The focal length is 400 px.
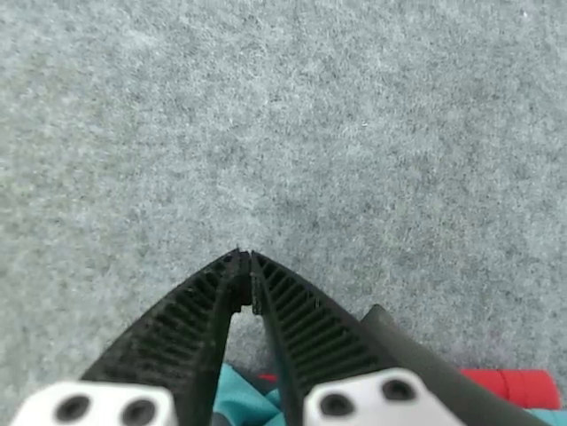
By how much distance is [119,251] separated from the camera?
0.150 metres

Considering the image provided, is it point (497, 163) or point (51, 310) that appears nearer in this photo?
point (51, 310)

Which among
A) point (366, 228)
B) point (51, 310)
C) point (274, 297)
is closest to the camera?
point (274, 297)

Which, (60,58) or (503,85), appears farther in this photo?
(503,85)

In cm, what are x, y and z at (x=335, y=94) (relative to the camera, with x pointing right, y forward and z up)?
(2.4, 16.9, 4.7)

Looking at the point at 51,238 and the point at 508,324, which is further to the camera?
the point at 508,324

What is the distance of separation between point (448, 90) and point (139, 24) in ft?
0.434

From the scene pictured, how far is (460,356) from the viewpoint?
17.1cm

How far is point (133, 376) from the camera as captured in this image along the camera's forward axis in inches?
3.15

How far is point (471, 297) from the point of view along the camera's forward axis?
174mm

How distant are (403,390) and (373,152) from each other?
0.361 ft

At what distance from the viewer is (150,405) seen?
72 mm

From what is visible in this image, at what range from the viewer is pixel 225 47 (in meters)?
0.163

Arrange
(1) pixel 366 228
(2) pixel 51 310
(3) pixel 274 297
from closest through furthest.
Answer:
(3) pixel 274 297, (2) pixel 51 310, (1) pixel 366 228

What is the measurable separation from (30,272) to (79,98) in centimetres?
6.6

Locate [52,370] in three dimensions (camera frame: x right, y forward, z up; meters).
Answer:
(-0.081, 0.144, -0.058)

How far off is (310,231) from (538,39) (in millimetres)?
142

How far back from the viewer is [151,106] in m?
0.156

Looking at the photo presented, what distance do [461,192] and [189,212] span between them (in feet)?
0.381

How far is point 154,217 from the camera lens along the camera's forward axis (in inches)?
6.03

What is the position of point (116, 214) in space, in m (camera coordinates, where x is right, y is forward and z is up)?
(-0.061, 0.151, -0.003)

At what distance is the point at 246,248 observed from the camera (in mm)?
157

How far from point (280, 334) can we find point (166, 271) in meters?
0.070
